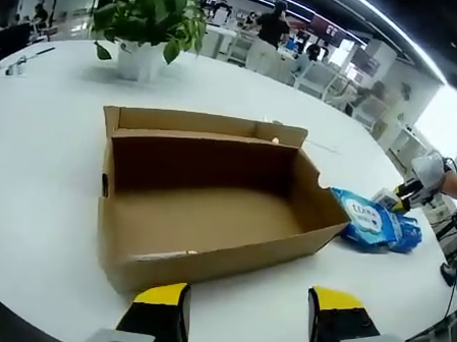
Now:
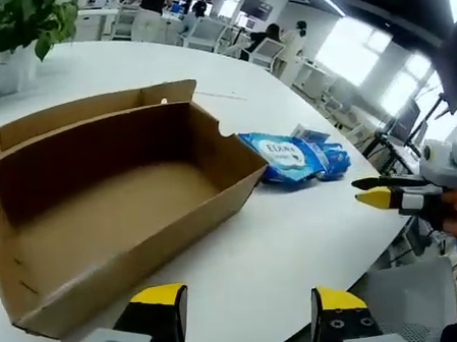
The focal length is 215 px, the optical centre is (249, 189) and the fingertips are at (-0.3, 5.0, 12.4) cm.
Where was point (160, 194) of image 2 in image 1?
[252, 217]
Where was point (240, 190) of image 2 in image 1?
[320, 237]
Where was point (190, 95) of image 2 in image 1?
[301, 142]
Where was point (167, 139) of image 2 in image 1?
[271, 174]
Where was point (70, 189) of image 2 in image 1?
[176, 184]
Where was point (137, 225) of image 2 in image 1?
[226, 234]
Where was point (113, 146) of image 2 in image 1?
[225, 164]
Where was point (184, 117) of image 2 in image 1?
[290, 160]
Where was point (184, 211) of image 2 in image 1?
[268, 238]
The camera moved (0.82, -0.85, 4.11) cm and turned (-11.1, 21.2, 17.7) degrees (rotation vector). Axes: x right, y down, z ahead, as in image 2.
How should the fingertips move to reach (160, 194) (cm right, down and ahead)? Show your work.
Same point in image 1: (252, 217)
Lens distortion: too large to triangulate
Estimated depth ≈ 26.4 cm
Right of the camera ≈ -11.7 cm
Down from the camera ≈ 0.7 cm
Offset = (right, down, depth) - fingertips = (-11.7, 0.7, 26.4) - (-0.3, 5.0, 12.4) = (-11.4, -4.3, 14.0) cm
Would closing now pinch that exact spot? no
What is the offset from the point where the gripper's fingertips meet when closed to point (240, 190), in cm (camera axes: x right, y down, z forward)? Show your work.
Same point in image 1: (320, 237)
Lens distortion: small
With the camera's turn undone = (320, 237) rotated by (11.1, -21.2, -17.7) degrees = (243, 183)
Shift in y = 183 - 190 = -7 px, too small to triangulate
Estimated depth ≈ 23.2 cm
Right of the camera = (x - centre x) × depth / focal length = (240 - 249) × 23.2 / 215 = -1.0 cm
Down from the camera = (y - centre y) × depth / focal length = (190 - 189) × 23.2 / 215 = 0.1 cm
Offset = (right, down, depth) - fingertips = (-1.0, 0.1, 23.2) - (-0.3, 5.0, 12.4) = (-0.7, -4.9, 10.8) cm
Would closing now pinch that exact spot? no
